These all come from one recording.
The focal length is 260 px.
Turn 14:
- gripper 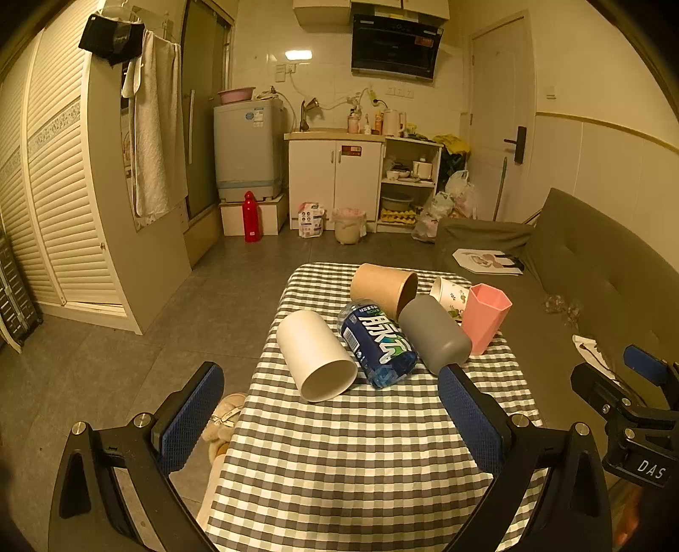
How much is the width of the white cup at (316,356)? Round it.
I'd estimate 7 centimetres.

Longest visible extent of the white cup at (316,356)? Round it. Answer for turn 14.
Around 12 centimetres, longest side.

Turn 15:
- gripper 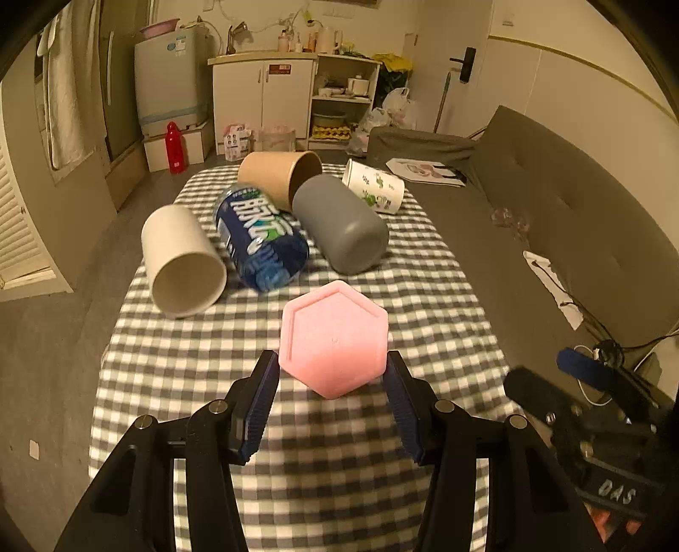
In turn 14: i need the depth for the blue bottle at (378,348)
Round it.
About 29 centimetres from the camera.

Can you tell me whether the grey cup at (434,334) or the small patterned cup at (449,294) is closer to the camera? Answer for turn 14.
The grey cup, by the look of it.

